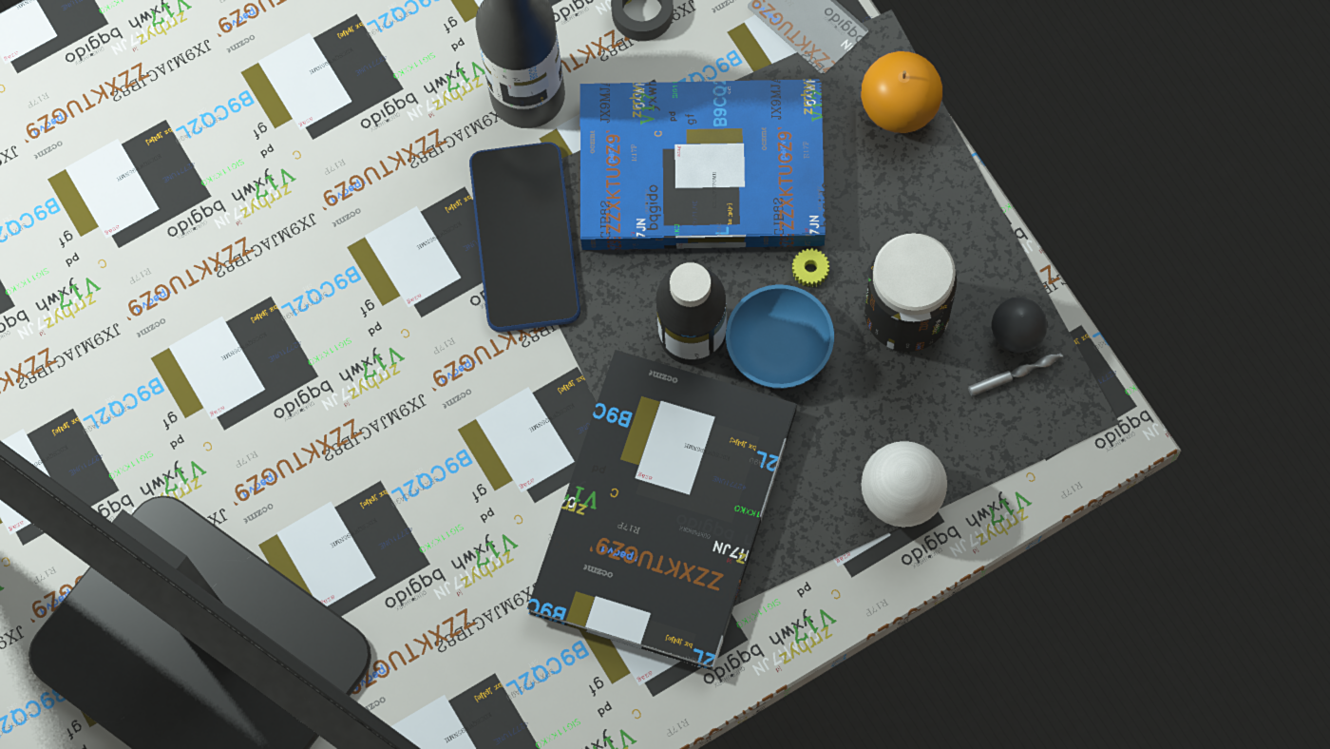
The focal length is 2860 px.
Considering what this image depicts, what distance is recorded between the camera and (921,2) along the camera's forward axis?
320.1 cm

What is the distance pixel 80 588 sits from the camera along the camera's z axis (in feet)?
7.084

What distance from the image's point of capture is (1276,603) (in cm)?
298.6

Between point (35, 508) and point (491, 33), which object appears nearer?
point (35, 508)

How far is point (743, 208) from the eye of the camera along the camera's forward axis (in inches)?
87.43

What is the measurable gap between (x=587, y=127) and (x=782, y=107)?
0.504ft

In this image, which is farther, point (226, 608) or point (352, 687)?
point (352, 687)

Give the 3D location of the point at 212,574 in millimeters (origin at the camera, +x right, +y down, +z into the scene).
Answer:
(-342, 151, 2160)

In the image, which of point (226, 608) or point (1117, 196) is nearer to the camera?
point (226, 608)

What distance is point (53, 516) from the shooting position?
6.023ft

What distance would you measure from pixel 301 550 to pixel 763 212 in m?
0.440

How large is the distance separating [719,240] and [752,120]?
0.101 meters

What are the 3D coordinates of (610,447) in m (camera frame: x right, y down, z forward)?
(-0.042, 0.055, 2.174)

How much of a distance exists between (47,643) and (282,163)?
422 millimetres

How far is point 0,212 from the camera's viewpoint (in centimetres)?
226.3

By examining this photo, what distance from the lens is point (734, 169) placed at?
223.1cm

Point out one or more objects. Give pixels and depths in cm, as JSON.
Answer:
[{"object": "ball", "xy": [1019, 324], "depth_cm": 217.0}, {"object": "card", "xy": [812, 28], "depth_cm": 229.3}]

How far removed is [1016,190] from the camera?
3130mm
